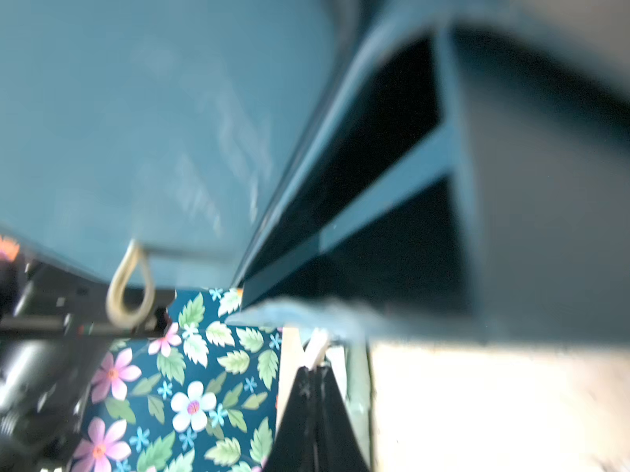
### How far would I have to move to get from the spot at pixel x=28, y=418 to the spot at pixel x=554, y=405 in a straight line? Give it in centimetres.
It's about 27.6 centimeters.

### How far would I have to move to get from the spot at pixel x=0, y=387 to the spot at pixel x=556, y=389 in a straight line? Give it in centimetres.
It's about 28.6 centimeters.

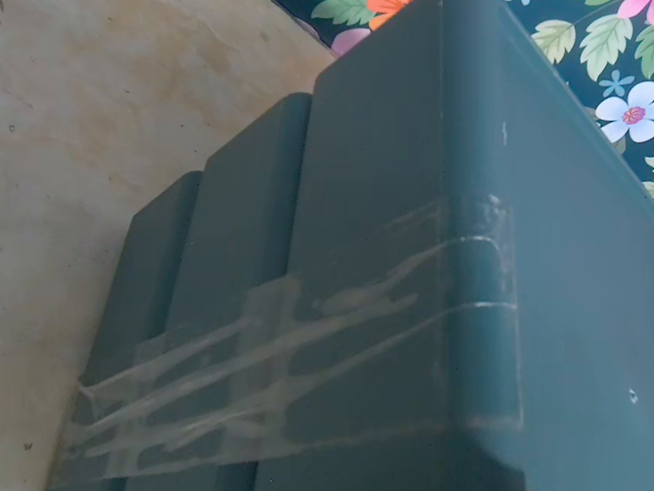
### How far would I have to move to get from the spot at pixel x=549, y=253 to the spot at pixel x=232, y=250 in a straight line? Give it in centimetres.
It's about 10.2 centimeters.

### How far would I have to move to get from the spot at pixel x=504, y=385 to the spot at pixel x=500, y=66 in a straight line? Give it in centimetres.
It's about 8.6 centimeters.

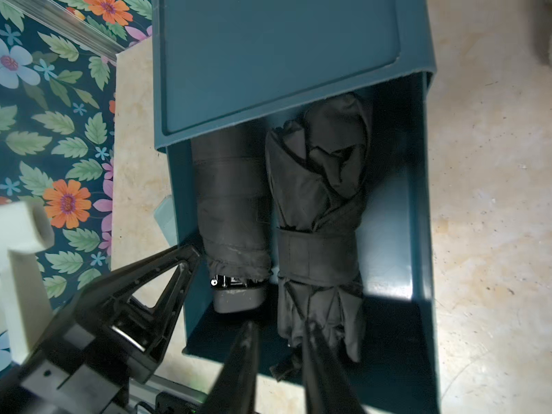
### How far would I have to move to get from the spot at pixel x=277, y=38 to the spot at pixel x=307, y=20 in a straight line? Give it in centimetres.
It's about 1.8 centimeters.

### How far would I have to move to get from the spot at pixel x=199, y=271 to the spot at pixel x=241, y=272 in a straight line? Give it in centimetres.
It's about 4.2 centimeters.

